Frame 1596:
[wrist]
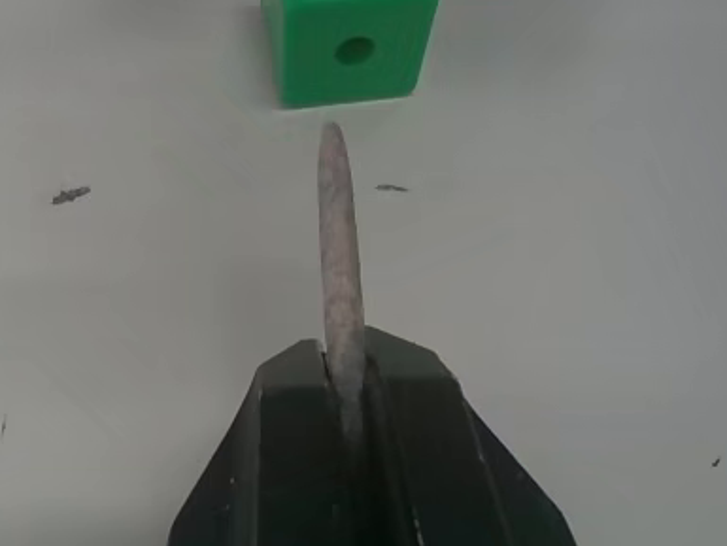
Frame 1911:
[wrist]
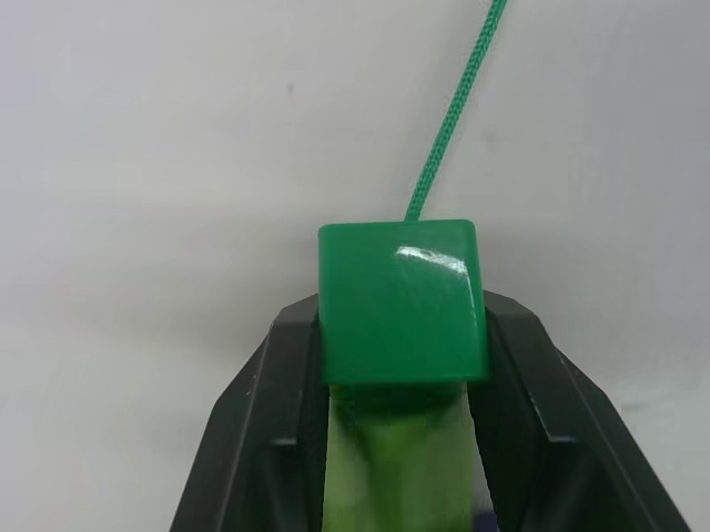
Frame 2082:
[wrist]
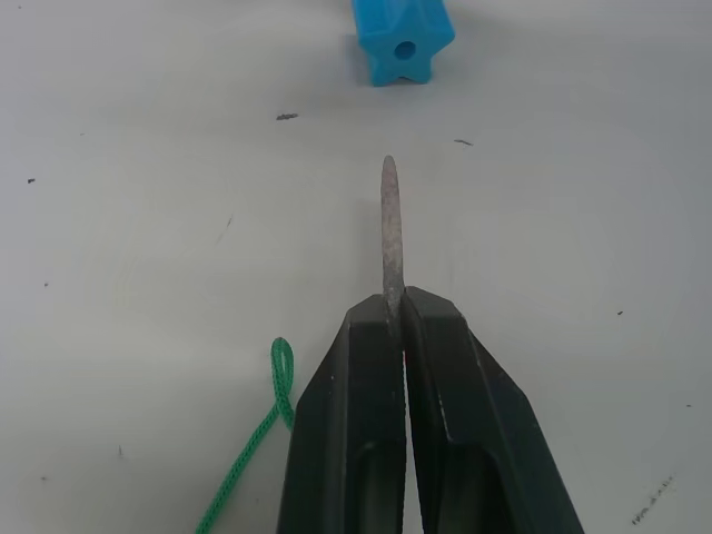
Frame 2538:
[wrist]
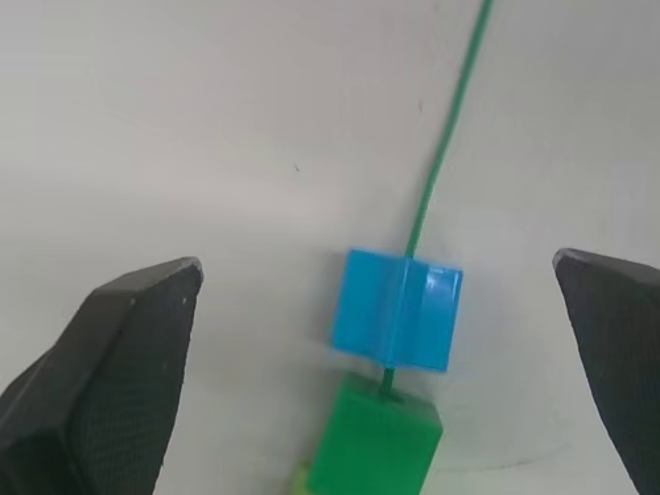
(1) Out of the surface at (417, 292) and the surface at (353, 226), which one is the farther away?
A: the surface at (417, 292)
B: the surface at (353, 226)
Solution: B: the surface at (353, 226)
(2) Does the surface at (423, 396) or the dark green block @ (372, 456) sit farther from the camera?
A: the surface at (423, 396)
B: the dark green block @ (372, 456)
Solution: A: the surface at (423, 396)
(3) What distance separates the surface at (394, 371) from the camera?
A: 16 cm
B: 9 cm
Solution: A: 16 cm
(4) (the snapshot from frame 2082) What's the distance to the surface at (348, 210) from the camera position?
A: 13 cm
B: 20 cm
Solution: A: 13 cm
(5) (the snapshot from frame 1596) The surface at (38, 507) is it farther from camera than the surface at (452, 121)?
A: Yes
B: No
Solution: B: No
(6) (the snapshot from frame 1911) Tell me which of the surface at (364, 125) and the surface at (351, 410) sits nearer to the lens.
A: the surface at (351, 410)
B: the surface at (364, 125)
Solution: A: the surface at (351, 410)
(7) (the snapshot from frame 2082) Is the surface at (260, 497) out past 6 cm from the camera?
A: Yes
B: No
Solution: A: Yes
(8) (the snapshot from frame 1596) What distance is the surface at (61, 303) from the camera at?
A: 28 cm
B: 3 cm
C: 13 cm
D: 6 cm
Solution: C: 13 cm
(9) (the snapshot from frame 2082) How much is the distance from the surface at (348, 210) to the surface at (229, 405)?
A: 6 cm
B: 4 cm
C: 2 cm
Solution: A: 6 cm
